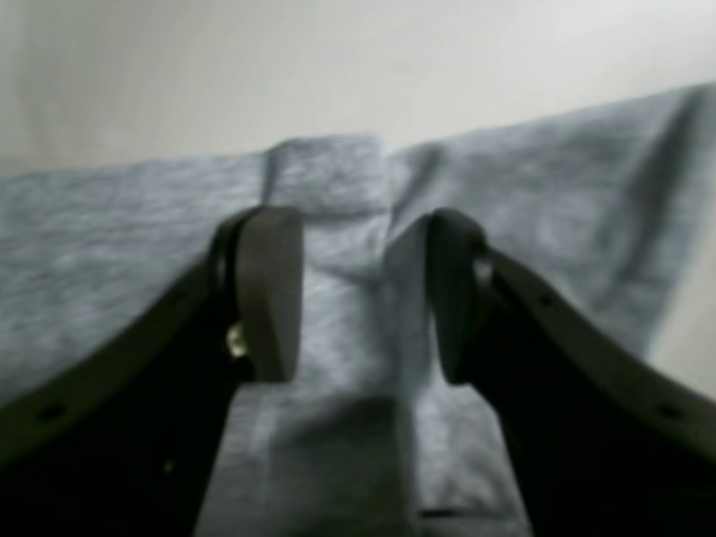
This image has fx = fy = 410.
the sleeve at (557, 215) depth value (cm):
12
range to pixel (358, 361) (cm):
12
spatial distance pixel (27, 171) to the sleeve at (557, 215) (cm):
15
depth reading for pixel (27, 171) (cm):
12
